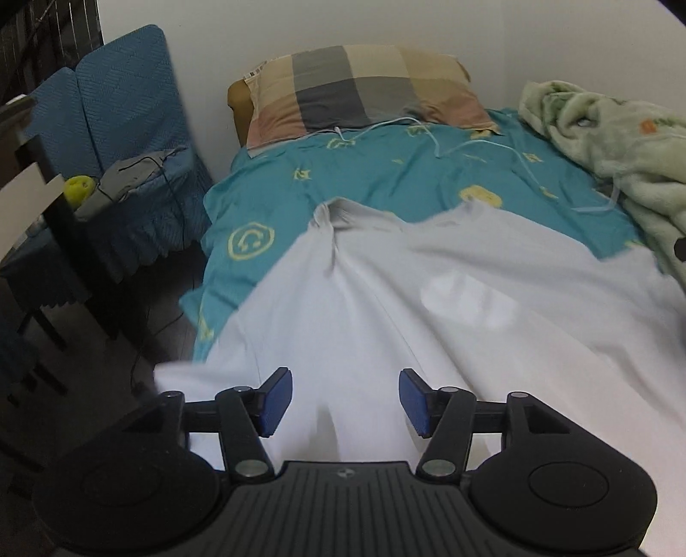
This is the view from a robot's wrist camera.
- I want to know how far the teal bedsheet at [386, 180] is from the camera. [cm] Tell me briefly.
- The estimated depth of the teal bedsheet at [386, 180] from the camera is 54.6 centimetres.
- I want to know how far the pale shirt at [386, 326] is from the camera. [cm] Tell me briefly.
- The estimated depth of the pale shirt at [386, 326] from the camera is 28.6 centimetres.
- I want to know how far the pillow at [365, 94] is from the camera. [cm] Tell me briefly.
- The estimated depth of the pillow at [365, 94] from the camera is 80.2 centimetres.
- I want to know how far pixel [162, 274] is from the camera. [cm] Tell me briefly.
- The estimated depth of pixel [162, 274] from the camera is 106.4 centimetres.
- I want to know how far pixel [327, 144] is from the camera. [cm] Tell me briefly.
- The estimated depth of pixel [327, 144] from the camera is 69.1 centimetres.
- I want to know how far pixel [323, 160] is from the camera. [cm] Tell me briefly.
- The estimated depth of pixel [323, 160] from the camera is 62.7 centimetres.
